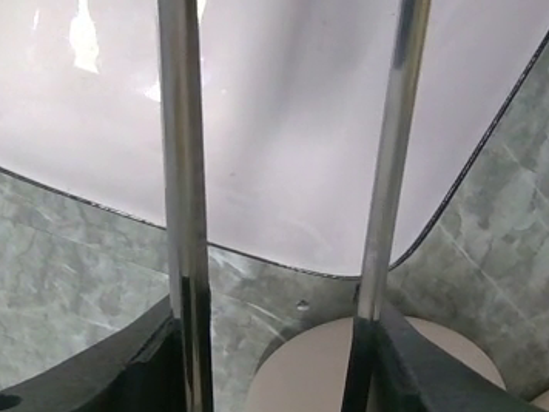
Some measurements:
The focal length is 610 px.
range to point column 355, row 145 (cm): 18.5
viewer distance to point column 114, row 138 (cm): 18.2
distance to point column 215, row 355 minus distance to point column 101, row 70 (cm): 8.0
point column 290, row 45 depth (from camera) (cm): 17.6
